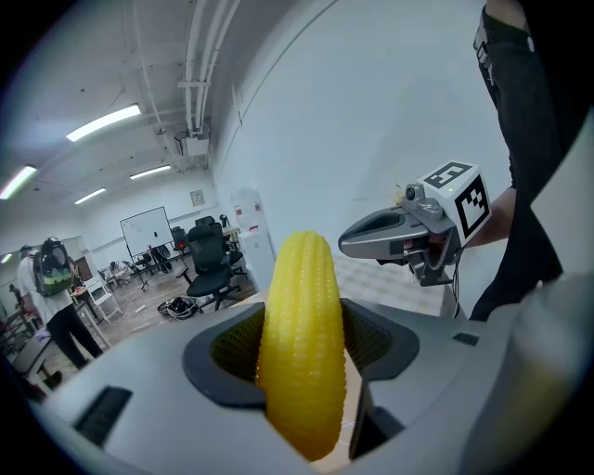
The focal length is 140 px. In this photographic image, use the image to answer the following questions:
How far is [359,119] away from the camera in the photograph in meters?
0.389

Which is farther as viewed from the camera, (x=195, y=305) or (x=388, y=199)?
(x=195, y=305)

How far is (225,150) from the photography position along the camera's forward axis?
1.625 m

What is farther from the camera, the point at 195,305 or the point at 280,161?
the point at 195,305

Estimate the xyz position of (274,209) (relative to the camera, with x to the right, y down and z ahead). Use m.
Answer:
(-0.196, -0.230, 1.101)

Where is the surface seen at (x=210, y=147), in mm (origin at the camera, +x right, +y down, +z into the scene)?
(-1796, -1847, 2278)

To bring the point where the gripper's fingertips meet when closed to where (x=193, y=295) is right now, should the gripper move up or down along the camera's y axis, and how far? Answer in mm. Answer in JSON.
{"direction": "down", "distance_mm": 485}

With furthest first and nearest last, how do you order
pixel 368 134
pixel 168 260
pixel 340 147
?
pixel 168 260 > pixel 340 147 > pixel 368 134

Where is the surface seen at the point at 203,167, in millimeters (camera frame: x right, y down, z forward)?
(-2435, -1809, 2976)

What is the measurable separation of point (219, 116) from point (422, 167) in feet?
7.878

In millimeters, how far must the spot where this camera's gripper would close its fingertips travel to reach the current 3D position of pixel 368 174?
511

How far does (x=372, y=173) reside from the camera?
44.0 cm

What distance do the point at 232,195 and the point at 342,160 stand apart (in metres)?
1.075

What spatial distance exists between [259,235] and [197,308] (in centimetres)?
114.8

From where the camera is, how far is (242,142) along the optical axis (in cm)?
118.4

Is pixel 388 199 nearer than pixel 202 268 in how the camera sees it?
Yes

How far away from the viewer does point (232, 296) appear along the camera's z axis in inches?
56.83

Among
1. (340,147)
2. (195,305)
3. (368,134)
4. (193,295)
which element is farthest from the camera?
(195,305)

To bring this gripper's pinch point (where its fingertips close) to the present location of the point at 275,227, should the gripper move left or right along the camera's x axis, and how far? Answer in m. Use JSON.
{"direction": "left", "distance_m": 0.211}

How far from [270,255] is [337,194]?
0.977 m

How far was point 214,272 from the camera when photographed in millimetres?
1405

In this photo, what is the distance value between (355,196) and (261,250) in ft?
3.369

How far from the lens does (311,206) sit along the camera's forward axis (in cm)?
76.4

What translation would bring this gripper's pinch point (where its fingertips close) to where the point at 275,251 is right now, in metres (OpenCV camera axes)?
(-0.240, 0.086, 1.254)

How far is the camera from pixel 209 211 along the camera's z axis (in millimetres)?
3267

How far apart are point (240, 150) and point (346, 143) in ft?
4.098

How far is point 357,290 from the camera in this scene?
20.59 inches
